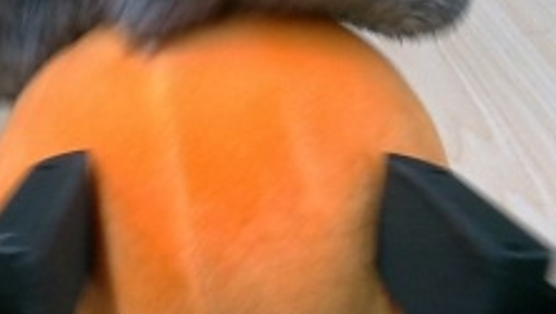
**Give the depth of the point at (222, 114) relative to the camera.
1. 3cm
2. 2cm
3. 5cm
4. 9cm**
4

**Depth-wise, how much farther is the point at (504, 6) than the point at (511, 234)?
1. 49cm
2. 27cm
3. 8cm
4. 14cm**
2

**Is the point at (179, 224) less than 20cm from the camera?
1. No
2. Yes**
2

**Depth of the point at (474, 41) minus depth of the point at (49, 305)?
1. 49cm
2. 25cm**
2

